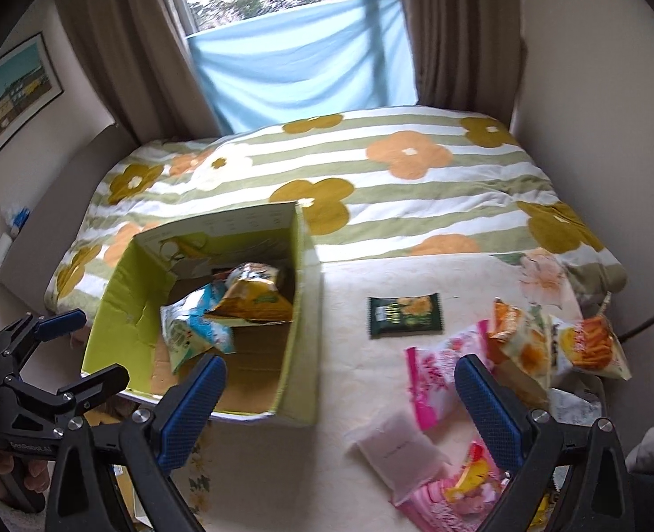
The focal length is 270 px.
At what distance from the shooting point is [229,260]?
1.363ft

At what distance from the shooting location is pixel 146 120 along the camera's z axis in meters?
1.123

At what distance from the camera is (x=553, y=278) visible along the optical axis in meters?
0.316

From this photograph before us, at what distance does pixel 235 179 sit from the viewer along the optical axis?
0.932m

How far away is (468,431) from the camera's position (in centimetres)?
24.1

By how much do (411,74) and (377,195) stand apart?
2.981 ft

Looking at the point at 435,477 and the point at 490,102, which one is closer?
the point at 435,477

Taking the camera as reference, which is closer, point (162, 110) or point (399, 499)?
point (399, 499)

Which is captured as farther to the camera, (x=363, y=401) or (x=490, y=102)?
(x=490, y=102)

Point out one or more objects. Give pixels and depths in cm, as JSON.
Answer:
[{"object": "dark green packet", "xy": [404, 316], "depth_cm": 33.6}, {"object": "plain white packet", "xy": [398, 456], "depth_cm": 21.9}, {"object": "box", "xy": [302, 332], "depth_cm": 25.1}, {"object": "pink packet", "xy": [436, 380], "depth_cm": 26.3}]

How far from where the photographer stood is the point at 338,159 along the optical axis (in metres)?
0.880

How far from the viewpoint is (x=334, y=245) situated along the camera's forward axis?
0.676 meters

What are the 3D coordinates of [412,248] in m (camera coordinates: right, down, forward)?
(0.190, -0.040, 0.593)

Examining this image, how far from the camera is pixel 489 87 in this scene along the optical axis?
0.914m

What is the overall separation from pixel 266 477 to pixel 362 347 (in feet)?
0.691

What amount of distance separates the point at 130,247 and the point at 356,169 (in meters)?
0.683

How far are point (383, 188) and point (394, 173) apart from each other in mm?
76

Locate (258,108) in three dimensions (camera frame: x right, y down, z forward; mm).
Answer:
(-386, -869, 1301)
